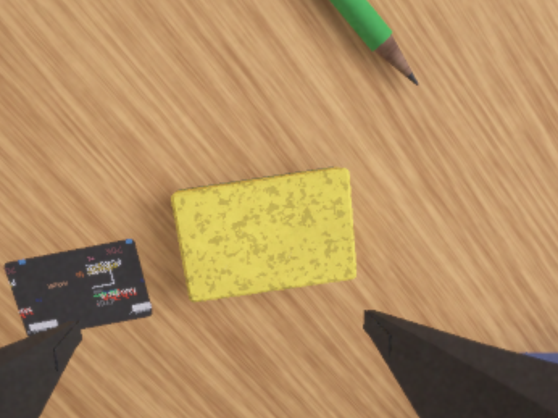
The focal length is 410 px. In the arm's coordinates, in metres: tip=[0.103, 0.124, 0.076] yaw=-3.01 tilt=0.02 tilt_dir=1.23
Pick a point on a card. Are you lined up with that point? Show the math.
Card: pixel (79, 286)
Going straight down, the gripper lands at: (223, 259)
Gap right in the picture ≈ -0.095 m
Gap up in the picture ≈ -0.021 m
Picture right, in the arm's axes = (cos(yaw), sin(yaw)) = (cos(-3.01), sin(-3.01)) = (-0.991, -0.131)
Picture up, in the arm's axes = (-sin(yaw), cos(yaw)) = (0.131, -0.991)
Move = gap right × picture right + gap up × picture up = -0.095 × (-0.991, -0.131) + (-0.021) × (0.131, -0.991) = (0.091, 0.033) m
Goal = tip + move = (0.103, 0.124) + (0.091, 0.033) = (0.194, 0.157) m
Length of the move = √(0.091² + 0.033²) = 0.097 m
Lined up (within 0.02 m)? 0.097 ≥ 0.02, so no
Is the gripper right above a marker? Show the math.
Marker: pixel (358, 13)
Going straight down, the gripper lands at: (223, 259)
Gap right in the picture ≈ 0.077 m
Gap up in the picture ≈ 0.131 m
Picture right, in the arm's axes = (cos(yaw), sin(yaw)) = (cos(-3.01), sin(-3.01)) = (-0.991, -0.131)
Picture up, in the arm's axes = (-sin(yaw), cos(yaw)) = (0.131, -0.991)
Move = gap right × picture right + gap up × picture up = 0.077 × (-0.991, -0.131) + 0.131 × (0.131, -0.991) = (-0.059, -0.140) m
Goal = tip + move = (0.103, 0.124) + (-0.059, -0.140) = (0.044, -0.016) m
Length of the move = √((-0.059)² + (-0.140)²) = 0.152 m
Lined up (within 0.02 m)? 0.152 ≥ 0.02, so no
